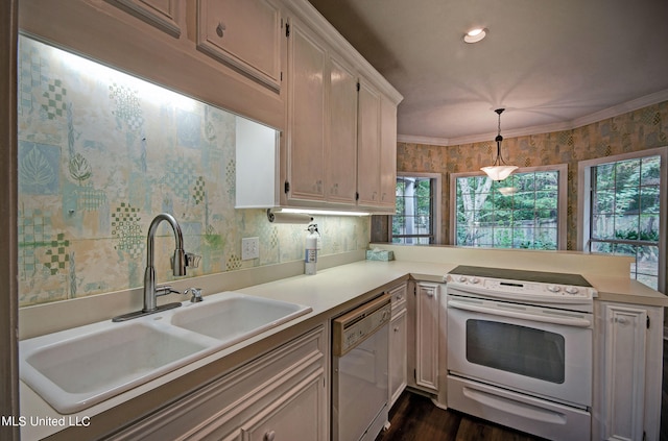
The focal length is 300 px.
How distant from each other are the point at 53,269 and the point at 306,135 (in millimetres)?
1154

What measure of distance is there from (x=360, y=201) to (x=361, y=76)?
2.90 feet

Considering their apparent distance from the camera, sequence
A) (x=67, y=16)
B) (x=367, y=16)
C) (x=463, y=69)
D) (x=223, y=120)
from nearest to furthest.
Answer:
(x=67, y=16) → (x=223, y=120) → (x=367, y=16) → (x=463, y=69)

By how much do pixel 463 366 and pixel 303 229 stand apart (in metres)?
1.45

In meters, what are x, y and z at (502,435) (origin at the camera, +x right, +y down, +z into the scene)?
(1.07, 1.36, 1.89)

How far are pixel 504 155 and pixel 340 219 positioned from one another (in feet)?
11.0

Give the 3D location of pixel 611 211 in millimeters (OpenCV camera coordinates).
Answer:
(3413, -116, 3688)

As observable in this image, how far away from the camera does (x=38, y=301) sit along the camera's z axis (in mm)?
929

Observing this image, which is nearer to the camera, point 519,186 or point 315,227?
point 315,227

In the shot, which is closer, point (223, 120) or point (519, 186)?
point (223, 120)

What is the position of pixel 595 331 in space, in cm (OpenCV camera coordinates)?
(149, 63, 171)

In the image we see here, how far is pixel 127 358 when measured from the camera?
1011mm

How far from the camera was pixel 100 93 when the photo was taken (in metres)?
1.08

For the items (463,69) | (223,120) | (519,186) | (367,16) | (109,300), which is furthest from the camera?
(519,186)

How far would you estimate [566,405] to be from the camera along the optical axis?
1.77 meters

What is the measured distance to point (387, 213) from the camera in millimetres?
2646

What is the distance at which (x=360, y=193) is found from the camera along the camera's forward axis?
2.14 meters

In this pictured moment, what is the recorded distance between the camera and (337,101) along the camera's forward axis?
1863 mm

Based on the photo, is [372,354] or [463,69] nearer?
[372,354]

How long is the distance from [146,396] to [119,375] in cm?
46

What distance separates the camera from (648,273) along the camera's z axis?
3.34 metres

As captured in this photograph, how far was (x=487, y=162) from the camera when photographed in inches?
182

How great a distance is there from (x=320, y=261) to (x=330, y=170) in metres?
0.78
